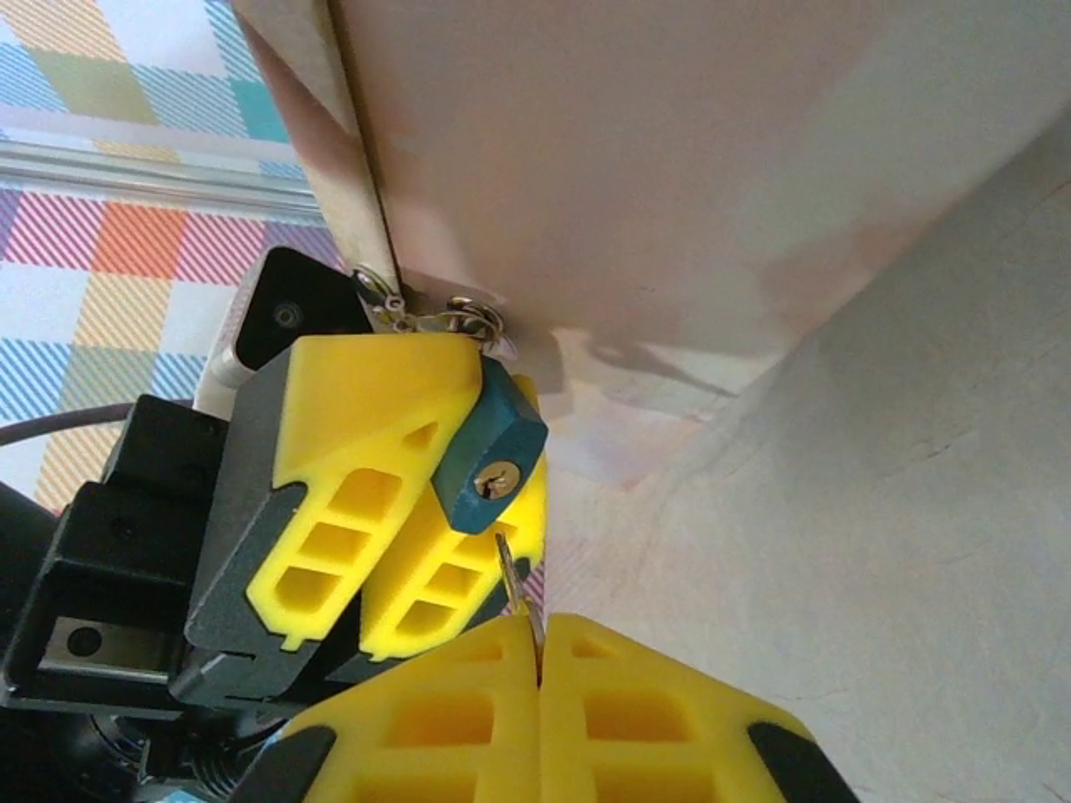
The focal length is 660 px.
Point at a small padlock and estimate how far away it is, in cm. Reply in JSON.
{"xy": [491, 440], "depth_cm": 11.0}
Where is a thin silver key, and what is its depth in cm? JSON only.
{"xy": [507, 566], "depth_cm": 13.1}
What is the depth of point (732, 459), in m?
0.285
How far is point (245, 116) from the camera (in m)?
0.662
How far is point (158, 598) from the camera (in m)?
0.145
